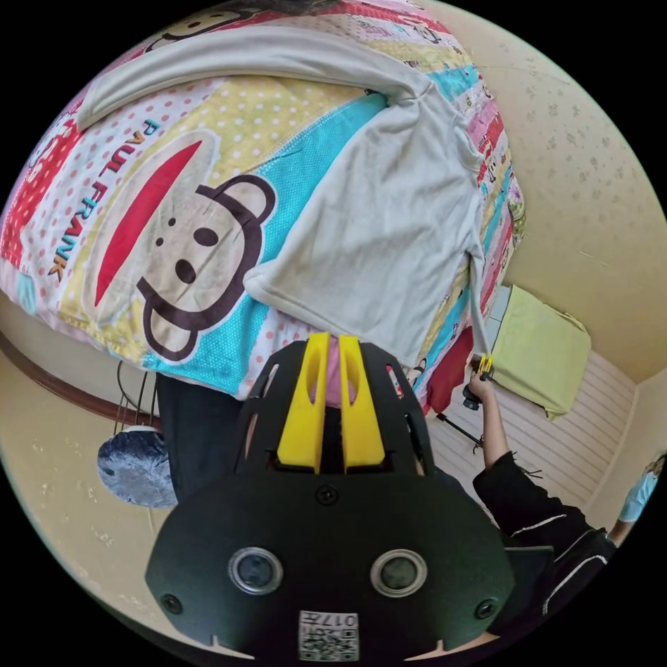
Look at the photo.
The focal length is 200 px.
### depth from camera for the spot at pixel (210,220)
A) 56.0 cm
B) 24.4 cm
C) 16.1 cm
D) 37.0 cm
C) 16.1 cm

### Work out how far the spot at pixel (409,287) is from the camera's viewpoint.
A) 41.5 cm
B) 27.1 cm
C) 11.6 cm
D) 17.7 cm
A) 41.5 cm

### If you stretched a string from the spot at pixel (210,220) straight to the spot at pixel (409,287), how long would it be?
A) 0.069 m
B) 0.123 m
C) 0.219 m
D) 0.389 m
D) 0.389 m

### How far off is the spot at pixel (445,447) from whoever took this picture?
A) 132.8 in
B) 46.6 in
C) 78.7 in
C) 78.7 in

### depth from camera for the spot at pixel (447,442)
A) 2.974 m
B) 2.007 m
B) 2.007 m

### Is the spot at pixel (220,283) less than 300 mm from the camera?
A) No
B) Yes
B) Yes

